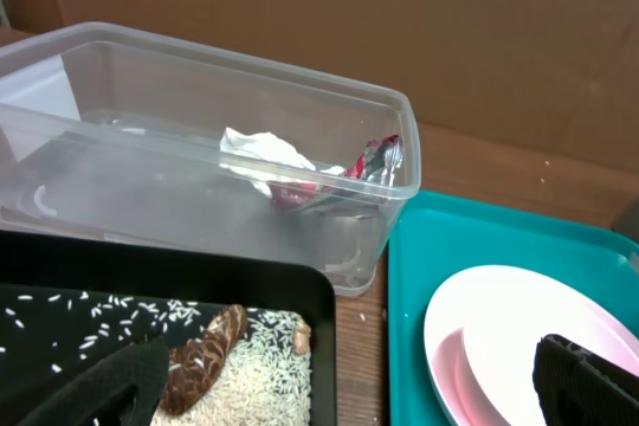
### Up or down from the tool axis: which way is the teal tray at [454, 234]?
Down

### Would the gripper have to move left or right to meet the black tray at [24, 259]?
Left

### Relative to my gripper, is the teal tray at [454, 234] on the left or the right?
Right

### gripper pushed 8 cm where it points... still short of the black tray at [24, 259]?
Yes

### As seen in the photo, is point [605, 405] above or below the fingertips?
Below

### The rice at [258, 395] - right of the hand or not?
No

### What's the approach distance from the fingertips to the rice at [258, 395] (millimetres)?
84 mm

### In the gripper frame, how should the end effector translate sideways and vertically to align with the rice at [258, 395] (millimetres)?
55 mm left, then 123 mm down

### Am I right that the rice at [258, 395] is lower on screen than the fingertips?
Yes

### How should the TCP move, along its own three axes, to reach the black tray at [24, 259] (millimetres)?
206 mm left, then 59 mm down, then 130 mm forward

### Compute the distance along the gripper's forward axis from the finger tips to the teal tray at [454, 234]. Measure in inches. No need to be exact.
11 in

